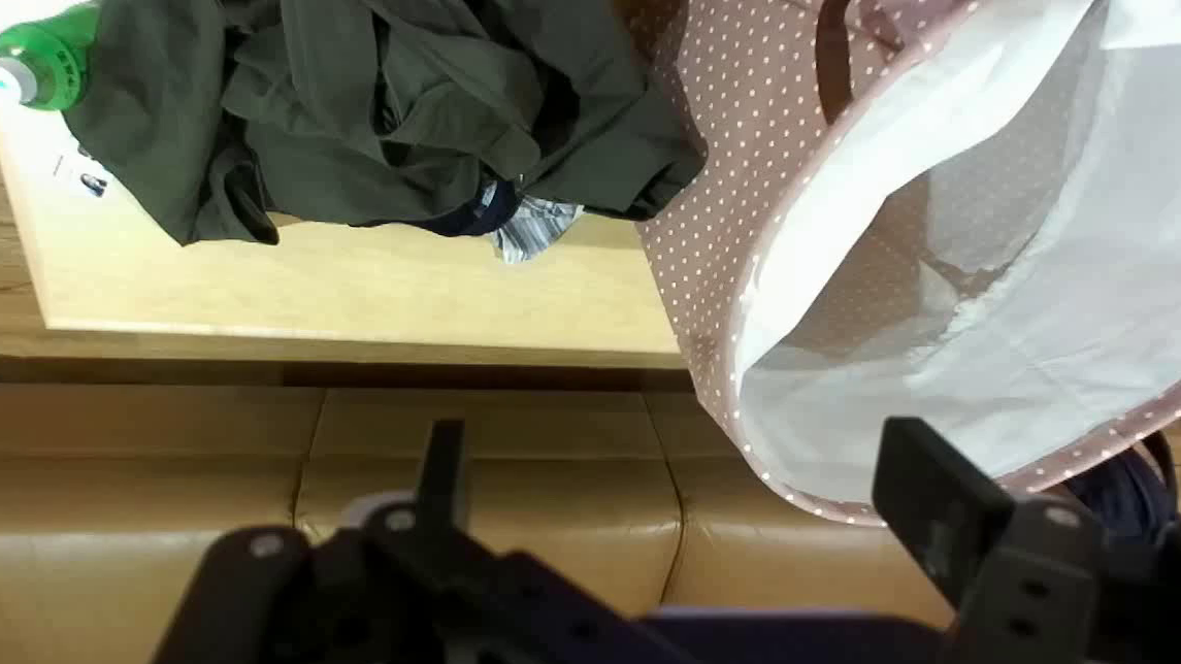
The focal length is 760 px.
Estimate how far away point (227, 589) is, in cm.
9.8
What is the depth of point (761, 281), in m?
0.48
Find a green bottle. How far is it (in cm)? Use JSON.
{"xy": [38, 50], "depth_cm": 58.6}
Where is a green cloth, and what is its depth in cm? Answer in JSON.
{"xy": [340, 111], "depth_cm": 59.7}
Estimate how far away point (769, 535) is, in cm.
118.8
